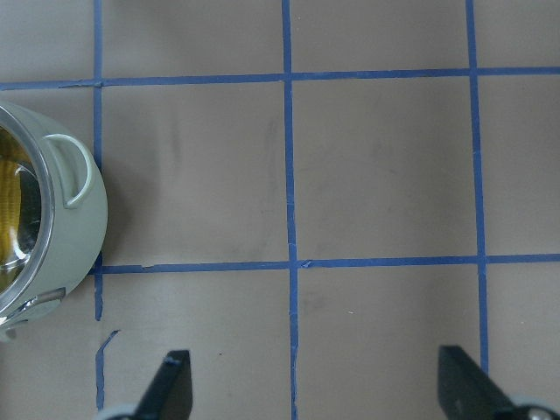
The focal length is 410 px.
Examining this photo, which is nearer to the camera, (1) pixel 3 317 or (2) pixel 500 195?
(1) pixel 3 317

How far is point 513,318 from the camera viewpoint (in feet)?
1.651

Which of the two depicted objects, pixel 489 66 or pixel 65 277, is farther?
pixel 489 66

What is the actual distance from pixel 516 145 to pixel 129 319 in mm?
531

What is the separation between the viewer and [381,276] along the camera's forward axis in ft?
1.654

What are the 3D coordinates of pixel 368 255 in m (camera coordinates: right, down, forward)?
(0.109, 0.054, 0.505)

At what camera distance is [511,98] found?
50.9cm

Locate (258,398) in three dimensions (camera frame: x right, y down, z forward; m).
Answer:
(-0.028, 0.232, 0.502)

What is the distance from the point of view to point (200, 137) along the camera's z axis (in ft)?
1.675

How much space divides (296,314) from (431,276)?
0.573ft

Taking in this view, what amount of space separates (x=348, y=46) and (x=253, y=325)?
14.53 inches

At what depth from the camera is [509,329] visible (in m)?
0.503

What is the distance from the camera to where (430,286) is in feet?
1.653

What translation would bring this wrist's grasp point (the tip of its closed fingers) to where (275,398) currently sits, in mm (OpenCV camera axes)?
(-20, 174, 341)

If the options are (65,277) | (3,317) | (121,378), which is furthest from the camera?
(121,378)

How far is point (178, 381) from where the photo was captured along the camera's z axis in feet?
0.425

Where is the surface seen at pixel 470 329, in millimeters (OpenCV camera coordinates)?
(234, 146, 503)

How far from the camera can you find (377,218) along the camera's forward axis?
50.7 centimetres

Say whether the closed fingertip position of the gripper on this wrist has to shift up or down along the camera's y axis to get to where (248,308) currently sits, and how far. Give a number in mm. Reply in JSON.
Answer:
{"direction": "down", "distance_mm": 63}

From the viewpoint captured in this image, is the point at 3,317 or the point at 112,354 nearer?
the point at 3,317

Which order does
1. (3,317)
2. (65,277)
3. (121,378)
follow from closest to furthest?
1. (3,317)
2. (65,277)
3. (121,378)

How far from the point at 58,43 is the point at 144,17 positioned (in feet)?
0.376

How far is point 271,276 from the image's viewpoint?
50.6 cm

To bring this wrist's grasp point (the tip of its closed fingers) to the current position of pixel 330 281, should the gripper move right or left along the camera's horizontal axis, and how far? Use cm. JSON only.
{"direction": "right", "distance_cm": 4.9}

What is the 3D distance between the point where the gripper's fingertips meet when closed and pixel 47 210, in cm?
31.7

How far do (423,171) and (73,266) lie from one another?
0.419 metres

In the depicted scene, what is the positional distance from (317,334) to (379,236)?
0.144 m
